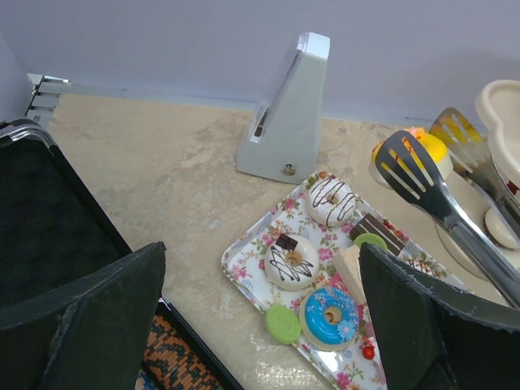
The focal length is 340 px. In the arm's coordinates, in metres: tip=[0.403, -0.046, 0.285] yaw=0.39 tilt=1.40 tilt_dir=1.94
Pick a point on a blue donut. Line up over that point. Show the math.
Blue donut: at (330, 333)
Where the gripper would land: (236, 342)
Offset right in the image ≈ 0.099 m
Offset up in the image ≈ 0.006 m
Image right, in the arm's axes = (cos(yaw), sin(yaw)) = (cos(0.39), sin(0.39)) = (0.925, 0.380)
Image up, in the arm's axes = (-sin(yaw), cos(yaw)) = (-0.380, 0.925)
Move = offset right × image right + offset up × image up = 0.099 × (0.925, 0.380) + 0.006 × (-0.380, 0.925) = (0.089, 0.043) m
Goal = tip + move = (0.403, -0.046) + (0.089, 0.043) = (0.492, -0.003) m
Length of the move = √(0.089² + 0.043²) = 0.099 m
Already lined up (within 0.02 m)? 0.099 ≥ 0.02, so no
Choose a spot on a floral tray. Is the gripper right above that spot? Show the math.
Floral tray: at (356, 376)
Where the gripper would land: (236, 342)
Offset right in the image ≈ 0.137 m
Offset up in the image ≈ -0.033 m
Image right, in the arm's axes = (cos(yaw), sin(yaw)) = (cos(0.39), sin(0.39)) = (0.925, 0.380)
Image up, in the arm's axes = (-sin(yaw), cos(yaw)) = (-0.380, 0.925)
Move = offset right × image right + offset up × image up = 0.137 × (0.925, 0.380) + (-0.033) × (-0.380, 0.925) = (0.139, 0.022) m
Goal = tip + move = (0.403, -0.046) + (0.139, 0.022) = (0.542, -0.024) m
Length of the move = √(0.139² + 0.022²) = 0.141 m
Lined up (within 0.02 m)? 0.141 ≥ 0.02, so no
